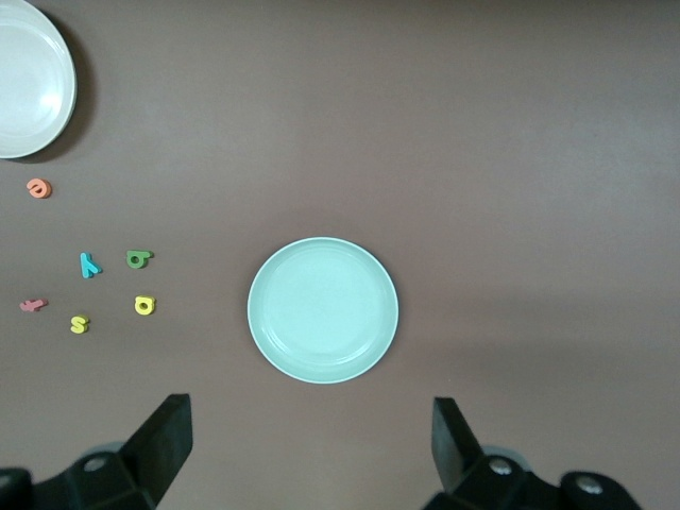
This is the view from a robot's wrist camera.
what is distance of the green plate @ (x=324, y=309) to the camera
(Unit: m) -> 0.560
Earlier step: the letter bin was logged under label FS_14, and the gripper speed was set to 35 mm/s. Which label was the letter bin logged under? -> The letter bin was logged under label FS_14.
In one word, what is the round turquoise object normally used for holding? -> Food
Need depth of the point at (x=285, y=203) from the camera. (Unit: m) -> 0.547
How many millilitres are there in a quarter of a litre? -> 250 millilitres
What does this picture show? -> A turquoise plate, part of a white plate and a few small colourful letter-shaped pieces lie on a plain grey-brown surface, with two black gripper fingers at the bottom edge.
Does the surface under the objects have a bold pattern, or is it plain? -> The surface is plain, with no bold pattern.
